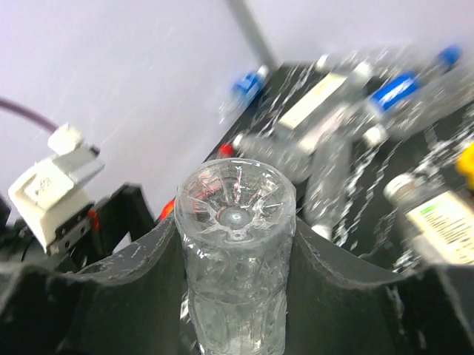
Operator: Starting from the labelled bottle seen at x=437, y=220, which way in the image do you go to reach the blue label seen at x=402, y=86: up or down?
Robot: up
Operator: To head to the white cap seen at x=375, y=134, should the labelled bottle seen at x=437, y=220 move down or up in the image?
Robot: up
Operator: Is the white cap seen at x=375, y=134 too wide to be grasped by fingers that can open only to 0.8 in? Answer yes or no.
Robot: yes
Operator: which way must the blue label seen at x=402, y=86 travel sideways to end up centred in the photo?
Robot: left
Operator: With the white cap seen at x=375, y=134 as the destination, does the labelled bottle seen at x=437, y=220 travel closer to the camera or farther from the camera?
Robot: farther
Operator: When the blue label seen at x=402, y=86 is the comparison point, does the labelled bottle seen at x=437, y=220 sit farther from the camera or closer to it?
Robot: closer
